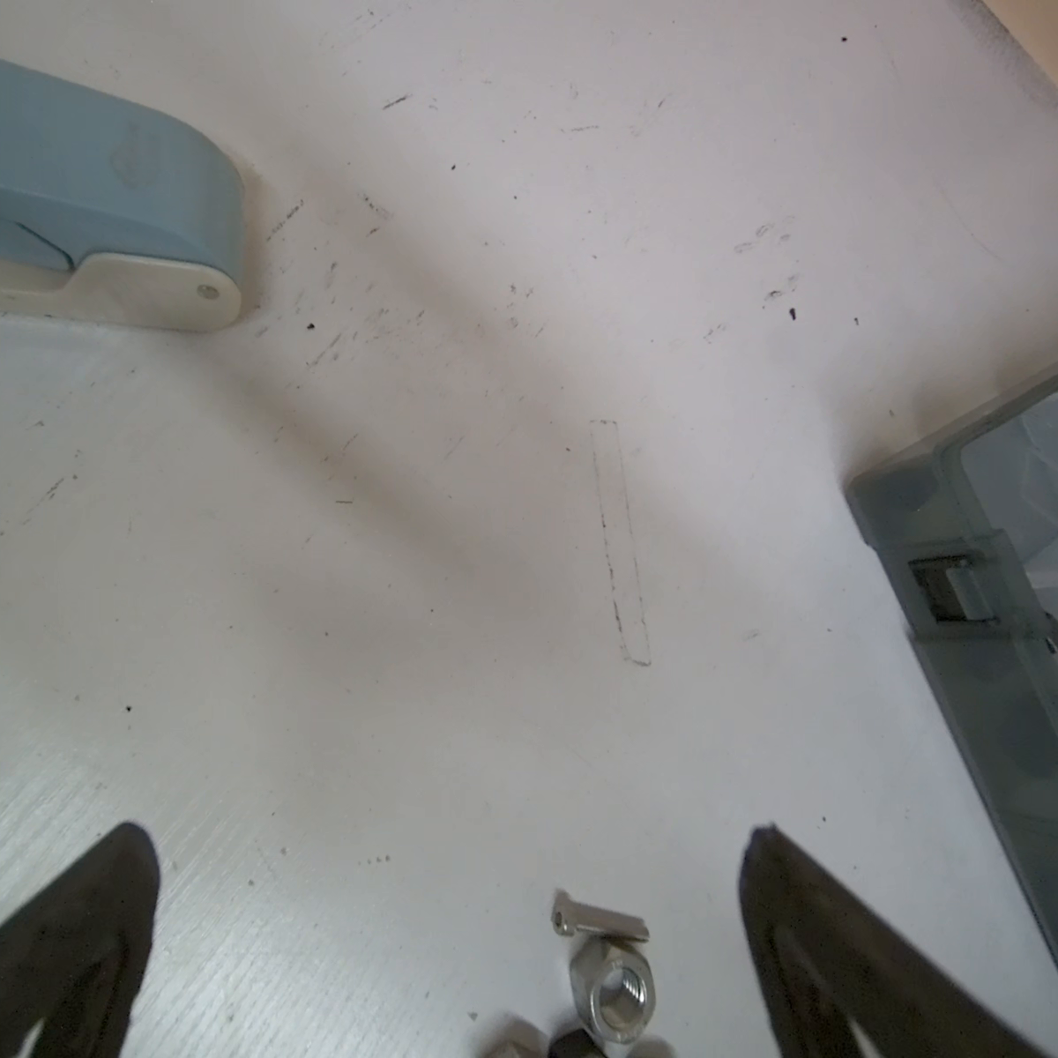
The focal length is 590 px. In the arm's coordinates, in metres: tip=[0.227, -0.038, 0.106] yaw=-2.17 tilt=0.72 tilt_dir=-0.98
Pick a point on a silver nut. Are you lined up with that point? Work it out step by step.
Silver nut: pixel (614, 990)
Going straight down, the gripper lands at: (348, 762)
Gap right in the image ≈ 0.086 m
Gap up in the image ≈ -0.069 m
Image right, in the arm's axes = (cos(yaw), sin(yaw)) = (cos(-2.17), sin(-2.17)) = (-0.564, -0.826)
Image up, in the arm's axes = (-sin(yaw), cos(yaw)) = (0.826, -0.564)
Move = gap right * image right + gap up * image up = 0.086 * (-0.564, -0.826) + (-0.069) * (0.826, -0.564) = (-0.105, -0.032) m
Target = tip + move = (0.227, -0.038) + (-0.105, -0.032) = (0.122, -0.070) m
Length of the move = sqrt((-0.105)^2 + (-0.032)^2) = 0.110 m
Lined up (within 0.02 m)? 0.110 >= 0.02, so no
